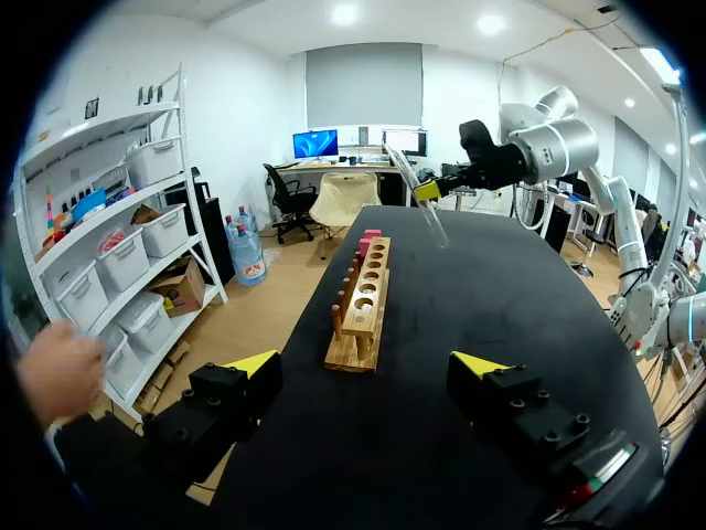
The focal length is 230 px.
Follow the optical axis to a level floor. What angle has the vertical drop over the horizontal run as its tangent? 30 deg.
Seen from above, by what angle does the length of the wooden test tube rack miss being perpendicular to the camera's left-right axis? 14 deg.
